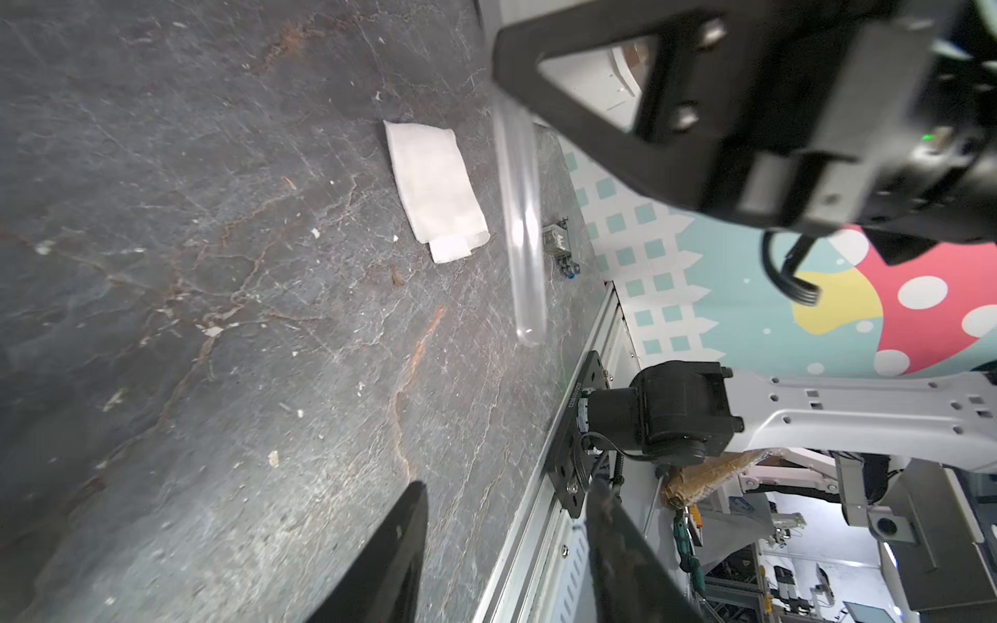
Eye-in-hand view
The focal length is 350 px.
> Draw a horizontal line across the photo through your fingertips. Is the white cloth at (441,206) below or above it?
above
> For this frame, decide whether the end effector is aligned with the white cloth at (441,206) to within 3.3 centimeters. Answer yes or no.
no
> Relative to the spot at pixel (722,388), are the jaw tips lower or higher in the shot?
lower
